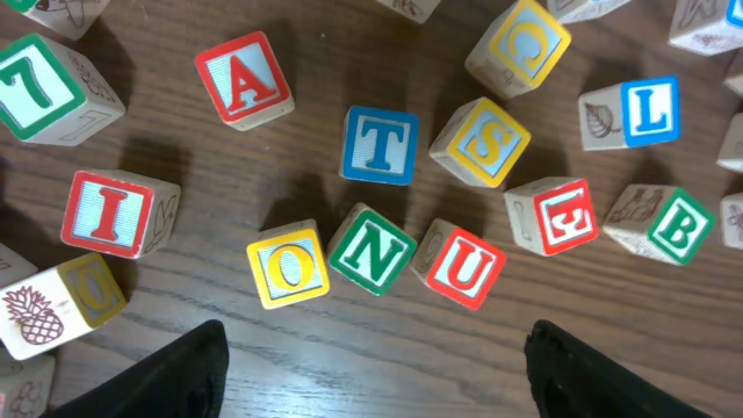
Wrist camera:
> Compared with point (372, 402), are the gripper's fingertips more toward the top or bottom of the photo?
top
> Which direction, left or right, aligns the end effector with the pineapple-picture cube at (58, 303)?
left
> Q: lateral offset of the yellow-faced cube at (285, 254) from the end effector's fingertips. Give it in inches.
left: 1.4 in
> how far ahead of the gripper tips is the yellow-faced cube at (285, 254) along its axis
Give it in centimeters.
6.3 cm
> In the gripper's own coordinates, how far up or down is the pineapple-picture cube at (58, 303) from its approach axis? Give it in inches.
down: 1.0 in
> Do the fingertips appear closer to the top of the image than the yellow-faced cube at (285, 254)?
no
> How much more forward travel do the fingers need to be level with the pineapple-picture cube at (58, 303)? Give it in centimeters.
4.5 cm
